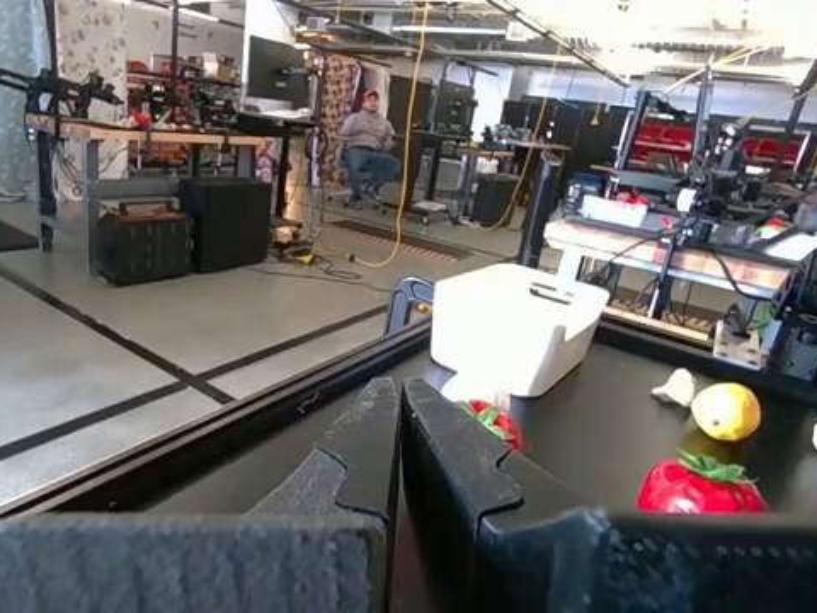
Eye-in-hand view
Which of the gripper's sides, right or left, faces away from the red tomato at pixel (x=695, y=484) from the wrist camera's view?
left
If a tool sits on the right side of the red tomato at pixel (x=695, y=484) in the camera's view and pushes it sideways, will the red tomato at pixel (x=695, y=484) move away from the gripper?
no
